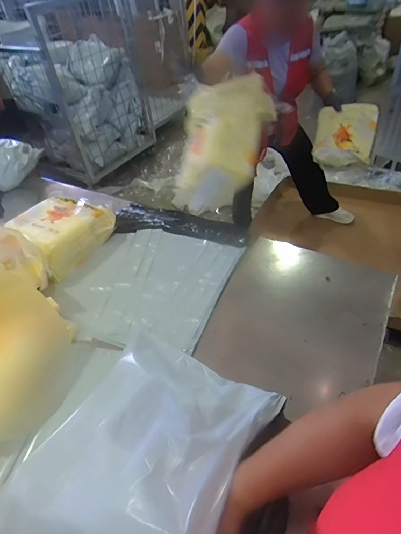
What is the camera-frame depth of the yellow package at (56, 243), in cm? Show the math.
Edge pixels: (46, 271), (114, 214)
True size across the line of sight ≈ 26.9 cm
Apparent size = √((114 − 46)² + (271 − 214)²) = 89 px
Focal length ≈ 340 px
Distance from the camera = focal length × true size ÷ apparent size = 340 × 26.9 ÷ 89 = 102.8 cm
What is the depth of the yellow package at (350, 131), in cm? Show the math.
Edge pixels: (315, 135), (375, 135)
True size across the line of sight ≈ 27.5 cm
Apparent size = 375 − 315 = 60 px
Distance from the camera = focal length × true size ÷ apparent size = 340 × 27.5 ÷ 60 = 155.8 cm
